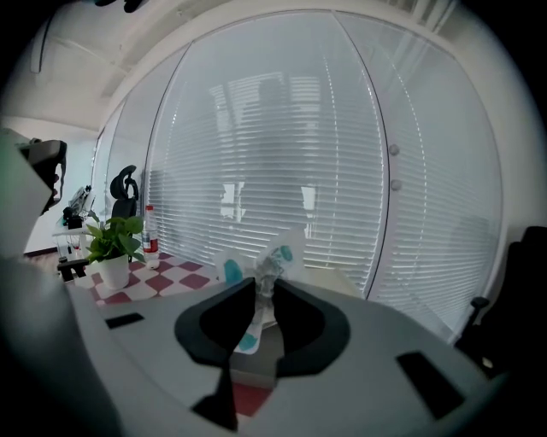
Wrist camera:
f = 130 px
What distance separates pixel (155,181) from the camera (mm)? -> 545 mm
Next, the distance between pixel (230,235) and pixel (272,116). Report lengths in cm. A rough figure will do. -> 44 cm
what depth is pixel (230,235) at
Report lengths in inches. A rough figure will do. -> 18 in
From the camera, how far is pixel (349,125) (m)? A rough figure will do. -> 0.32 m
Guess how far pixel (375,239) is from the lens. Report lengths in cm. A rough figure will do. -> 33 cm
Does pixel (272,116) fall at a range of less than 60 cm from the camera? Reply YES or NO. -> YES
